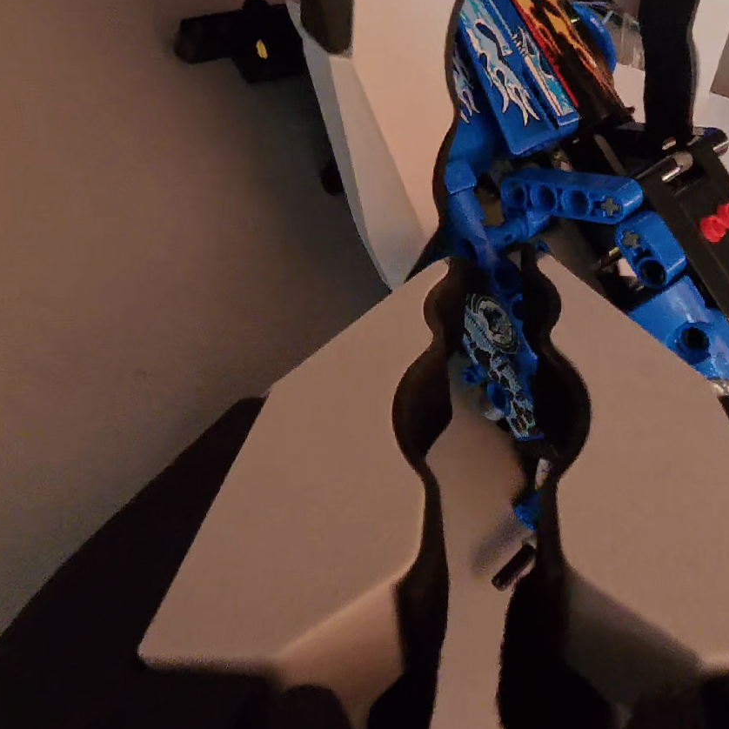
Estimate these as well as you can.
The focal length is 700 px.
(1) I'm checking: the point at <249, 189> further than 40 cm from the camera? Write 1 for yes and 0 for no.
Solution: 0
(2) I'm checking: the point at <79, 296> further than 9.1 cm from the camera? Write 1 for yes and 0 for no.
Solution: 1
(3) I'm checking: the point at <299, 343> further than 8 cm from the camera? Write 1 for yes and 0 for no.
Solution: 1
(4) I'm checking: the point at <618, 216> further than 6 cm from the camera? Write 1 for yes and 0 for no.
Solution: 1
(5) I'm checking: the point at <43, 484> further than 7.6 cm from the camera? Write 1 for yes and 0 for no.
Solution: 1
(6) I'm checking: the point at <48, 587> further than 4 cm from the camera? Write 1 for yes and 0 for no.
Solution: 1
